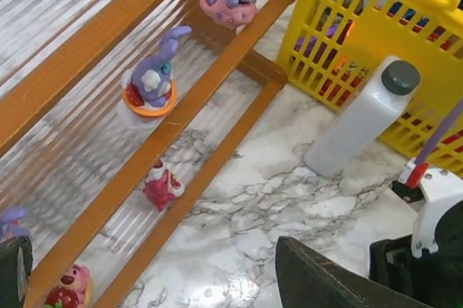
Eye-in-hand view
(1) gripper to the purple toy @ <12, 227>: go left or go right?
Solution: left
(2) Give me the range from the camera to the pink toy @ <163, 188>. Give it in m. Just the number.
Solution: 0.484
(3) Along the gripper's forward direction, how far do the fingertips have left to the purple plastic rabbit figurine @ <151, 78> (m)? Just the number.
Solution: 0.205
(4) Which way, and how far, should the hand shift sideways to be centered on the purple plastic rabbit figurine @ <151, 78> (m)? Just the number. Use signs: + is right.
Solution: -0.008
